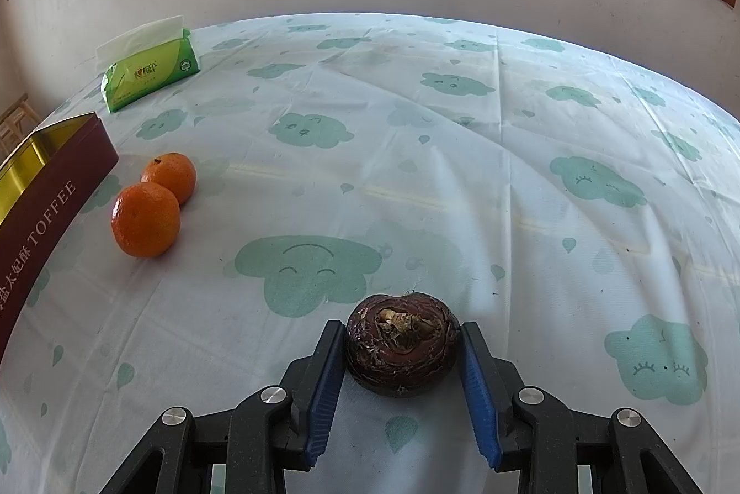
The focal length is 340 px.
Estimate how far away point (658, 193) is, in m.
0.189
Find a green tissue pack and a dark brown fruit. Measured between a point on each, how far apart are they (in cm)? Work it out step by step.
Green tissue pack: at (160, 64), depth: about 29.1 cm
Dark brown fruit: at (403, 343), depth: about 10.2 cm
Difference in the image plane: about 37.9 cm
Depth difference = 29.1 - 10.2 = 18.9 cm
Straight-line distance = sqrt(difference in the image plane^2 + depth difference^2) = sqrt(37.9^2 + 18.9^2) = 42.4 cm
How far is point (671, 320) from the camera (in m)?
0.125
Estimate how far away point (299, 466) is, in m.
0.063
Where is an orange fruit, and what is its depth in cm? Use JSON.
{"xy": [145, 219], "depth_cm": 13.2}
